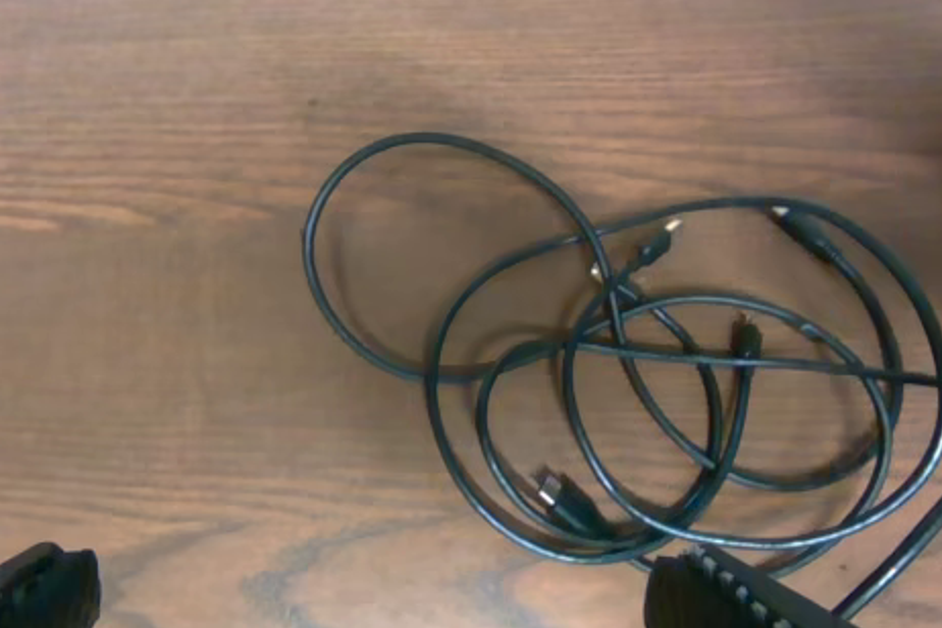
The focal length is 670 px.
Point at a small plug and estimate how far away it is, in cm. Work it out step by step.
Pixel: (573, 514)
Endpoints: (536, 474), (600, 538)
Span in the image = √((600 − 536)² + (538 − 474)²) = 91 px
True span ≈ 4.4 cm
Depth = focal length × true span / span in the image = 670 × 4.4 / 91 = 32.4 cm
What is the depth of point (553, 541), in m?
0.341
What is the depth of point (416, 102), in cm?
42.5
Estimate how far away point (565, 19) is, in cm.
43.9
